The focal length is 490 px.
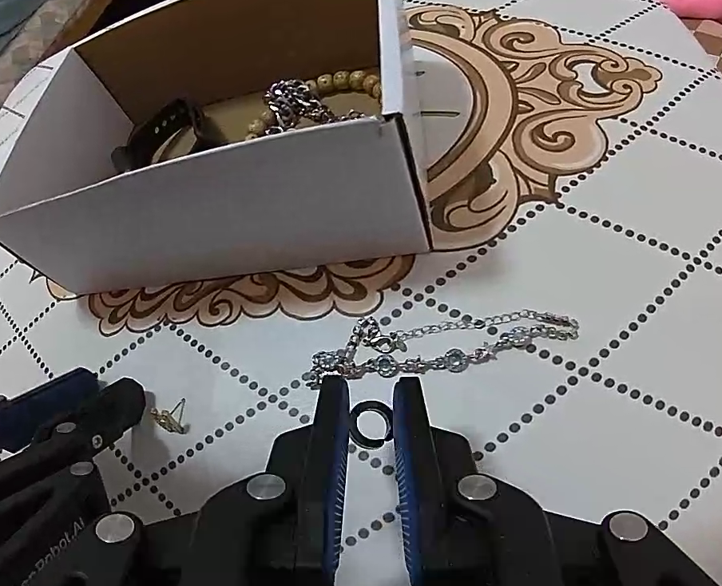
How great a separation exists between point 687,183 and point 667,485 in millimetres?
120

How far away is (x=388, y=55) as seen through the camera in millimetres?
132

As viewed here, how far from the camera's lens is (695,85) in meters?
0.18

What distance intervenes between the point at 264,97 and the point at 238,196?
0.332 feet

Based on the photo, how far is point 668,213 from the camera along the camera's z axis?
0.16 metres

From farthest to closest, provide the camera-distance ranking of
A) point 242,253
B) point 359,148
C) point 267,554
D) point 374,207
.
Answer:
point 242,253, point 374,207, point 359,148, point 267,554

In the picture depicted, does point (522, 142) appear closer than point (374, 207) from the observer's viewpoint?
No

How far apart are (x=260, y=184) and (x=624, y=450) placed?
0.462 feet

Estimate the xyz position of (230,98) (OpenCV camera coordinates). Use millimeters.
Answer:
(-73, -107, 252)

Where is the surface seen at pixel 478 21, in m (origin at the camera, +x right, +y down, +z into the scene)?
(0.066, -0.151, 0.240)

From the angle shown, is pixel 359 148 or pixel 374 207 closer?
pixel 359 148

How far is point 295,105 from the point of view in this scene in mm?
227

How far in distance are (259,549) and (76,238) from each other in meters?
0.15

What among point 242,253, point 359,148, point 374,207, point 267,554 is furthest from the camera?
point 242,253

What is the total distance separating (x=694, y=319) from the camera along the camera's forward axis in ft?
0.47

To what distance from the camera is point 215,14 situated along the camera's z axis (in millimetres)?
206

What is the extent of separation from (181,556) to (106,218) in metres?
0.13

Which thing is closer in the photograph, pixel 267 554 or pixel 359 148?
pixel 267 554

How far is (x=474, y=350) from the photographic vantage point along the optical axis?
16.2 cm

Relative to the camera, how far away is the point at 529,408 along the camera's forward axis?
0.15 metres

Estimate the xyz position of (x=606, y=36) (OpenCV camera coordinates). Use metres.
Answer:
(0.131, -0.135, 0.213)

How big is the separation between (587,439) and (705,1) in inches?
27.53

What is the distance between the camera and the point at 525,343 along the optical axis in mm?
158
